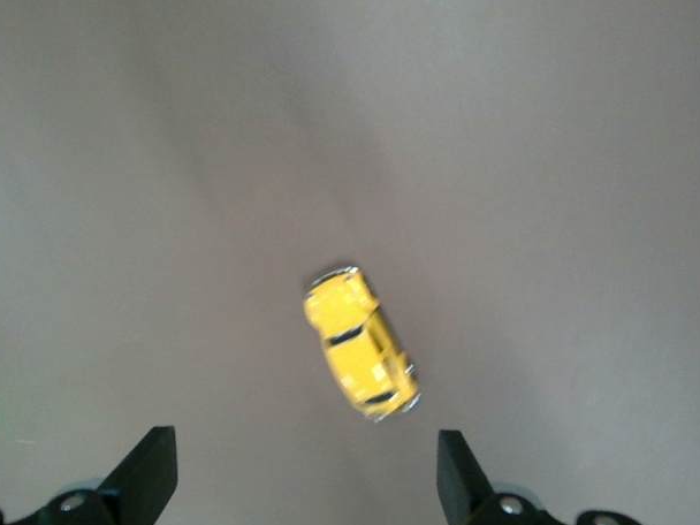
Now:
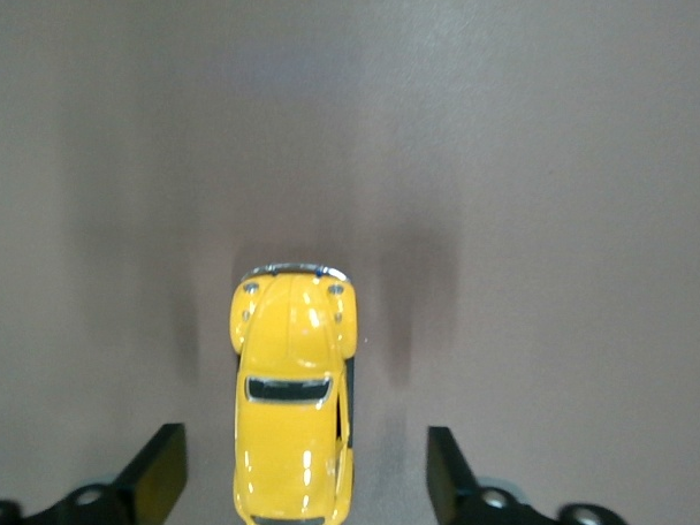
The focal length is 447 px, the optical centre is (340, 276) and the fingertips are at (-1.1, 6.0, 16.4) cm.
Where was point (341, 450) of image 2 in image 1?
[387, 355]
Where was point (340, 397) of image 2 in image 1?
[373, 329]
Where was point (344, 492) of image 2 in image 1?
[402, 375]
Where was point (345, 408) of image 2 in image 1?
[382, 332]
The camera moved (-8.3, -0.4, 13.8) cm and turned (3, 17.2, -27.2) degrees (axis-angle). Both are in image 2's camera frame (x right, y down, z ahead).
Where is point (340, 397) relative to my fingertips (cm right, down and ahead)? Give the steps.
Same point in image 1: (373, 329)
Lens distortion: small
With the camera's turn undone = (373, 329) rotated by (-3, -17.2, 27.2) degrees = (207, 332)
Disparity in x = 207 - 340 = -133 px
Pixels from centre = 207 - 340 = -133 px
Depth = (focal length * move right - pixels from centre * move ahead) / disparity = (447 * (-8.3) - (-133) * 13.8) / (-133) = (-3710.1 - (-1835.4)) / (-133) = -1874.7 / (-133) = 14.1 cm
Right of the camera = (x - centre x) * depth / focal length = (340 - 340) * 14.1 / 447 = 0.0 cm
Down from the camera = (y - centre y) * depth / focal length = (397 - 276) * 14.1 / 447 = 3.8 cm
From the fingertips = (right, down, depth) - fingertips = (0.0, 3.8, 14.1) - (-1.1, 6.0, 16.4) = (1.1, -2.2, -2.3) cm
Between the fingers? no
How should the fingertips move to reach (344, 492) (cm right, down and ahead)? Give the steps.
Same point in image 1: (402, 375)
Lens distortion: small
With the camera's turn undone = (402, 375) rotated by (-3, -17.2, 27.2) degrees = (212, 387)
Disparity in x = 212 - 344 = -132 px
Pixels from centre = 212 - 340 = -128 px
Depth = (focal length * move right - pixels from centre * move ahead) / disparity = (447 * (-8.3) - (-128) * 13.8) / (-132) = (-3710.1 - (-1766.4)) / (-132) = -1943.7 / (-132) = 14.7 cm
Right of the camera = (x - centre x) * depth / focal length = (344 - 340) * 14.7 / 447 = 0.1 cm
Down from the camera = (y - centre y) * depth / focal length = (492 - 276) * 14.7 / 447 = 7.1 cm
From the fingertips = (right, down, depth) - fingertips = (0.1, 7.1, 14.7) - (-1.1, 6.0, 16.4) = (1.2, 1.1, -1.7) cm
Between the fingers? yes
